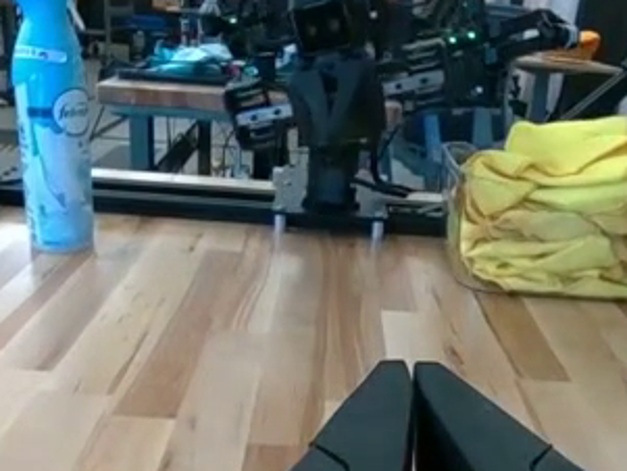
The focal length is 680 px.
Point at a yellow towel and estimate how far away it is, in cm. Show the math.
Location: (584, 224)
Edge pixels: (587, 121), (587, 294)
Apparent size = 294 - 121 = 173 px
Actual size ≈ 15.9 cm
Distance = focal length * actual size / apparent size = 680 * 15.9 / 173 = 62.5 cm
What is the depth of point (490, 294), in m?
0.623
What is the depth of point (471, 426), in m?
0.081
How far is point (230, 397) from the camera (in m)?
0.432
